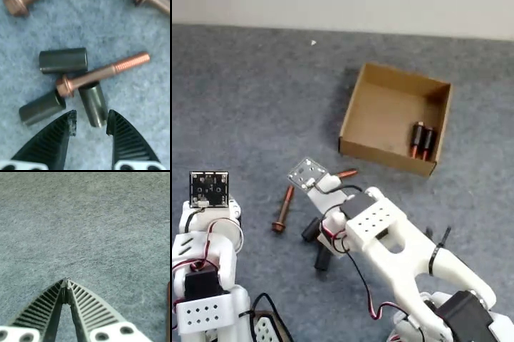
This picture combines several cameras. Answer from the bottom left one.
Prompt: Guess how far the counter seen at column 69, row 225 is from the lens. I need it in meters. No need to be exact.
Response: Approximately 0.25 meters.

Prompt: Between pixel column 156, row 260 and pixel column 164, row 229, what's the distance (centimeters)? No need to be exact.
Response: Approximately 5 centimeters.

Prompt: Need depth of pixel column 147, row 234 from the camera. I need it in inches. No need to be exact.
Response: Approximately 9 inches.

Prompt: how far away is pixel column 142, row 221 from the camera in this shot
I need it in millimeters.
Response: Approximately 232 millimeters.

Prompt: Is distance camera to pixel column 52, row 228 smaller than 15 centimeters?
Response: No.

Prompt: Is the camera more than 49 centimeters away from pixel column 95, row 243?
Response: No.

